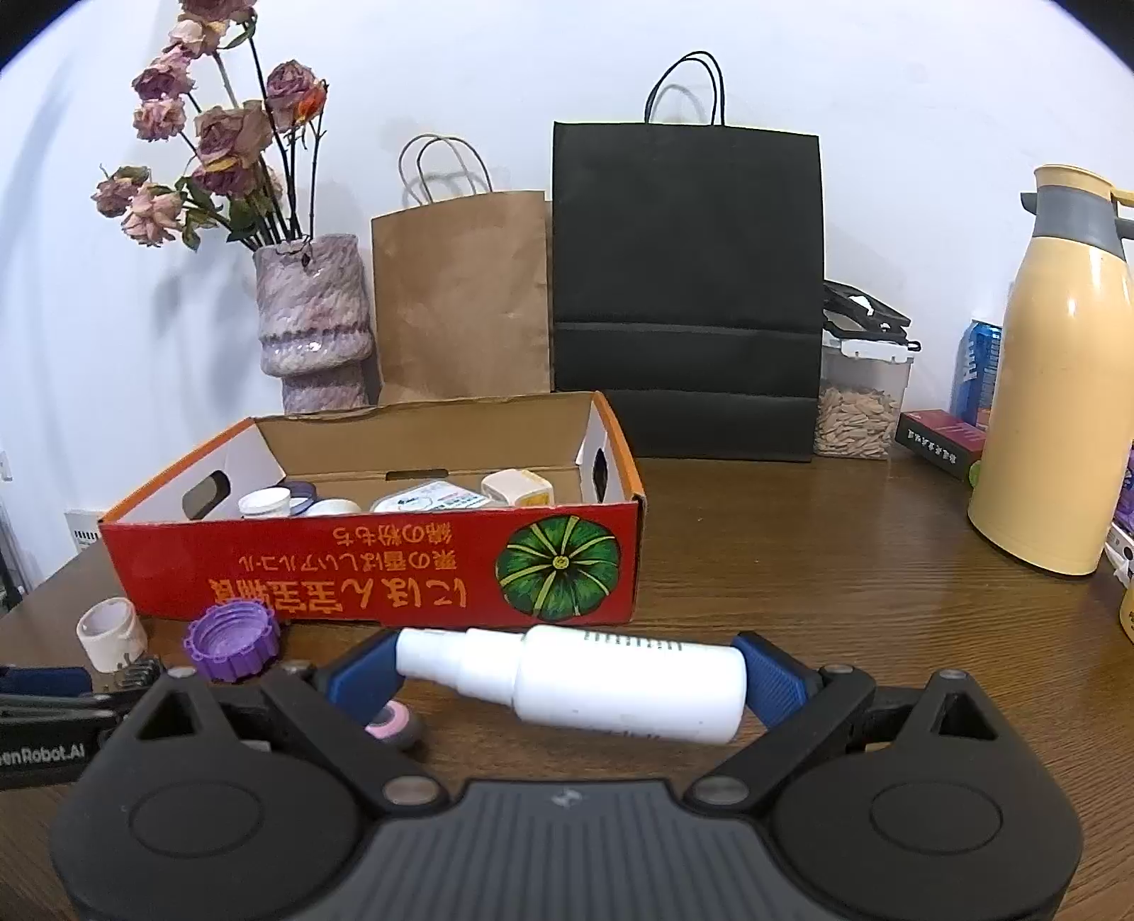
1. If a divider were set up midway between the lid and the white spray bottle at column 588, row 680, which compartment would the white spray bottle at column 588, row 680 end up in, from the camera's view: right or left?
right
2. Pushed sideways the short way to the frame's border, which border does the lid hit, left or right?
left
3. Is the seed container at column 861, row 397's pixel x-coordinate less than half the image width?
no
4. If this were one lens of a stereo pair, which would show the smaller disparity between left and right images: the lid or the white spray bottle at column 588, row 680?
the lid
5. Using a camera frame where z increases straight out from the lens, is the z value of the white spray bottle at column 588, row 680 larger than that of the lid?
no
